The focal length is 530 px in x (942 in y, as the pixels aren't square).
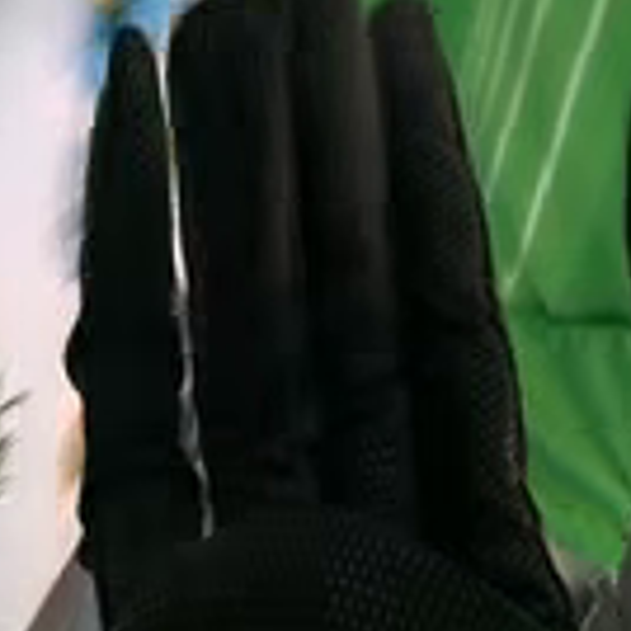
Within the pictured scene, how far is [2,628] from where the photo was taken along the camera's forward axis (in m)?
0.270

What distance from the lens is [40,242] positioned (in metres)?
0.217

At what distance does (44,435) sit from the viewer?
0.862 feet

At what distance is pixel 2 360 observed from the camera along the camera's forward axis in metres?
0.213

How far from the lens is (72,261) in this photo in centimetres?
24.5

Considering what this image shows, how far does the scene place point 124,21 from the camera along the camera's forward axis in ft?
0.706

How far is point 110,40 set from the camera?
0.222m

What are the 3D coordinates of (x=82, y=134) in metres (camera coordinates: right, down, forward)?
(-0.099, -0.043, 0.225)

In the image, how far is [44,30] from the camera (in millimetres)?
188

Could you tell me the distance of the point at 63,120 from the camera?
0.212 m
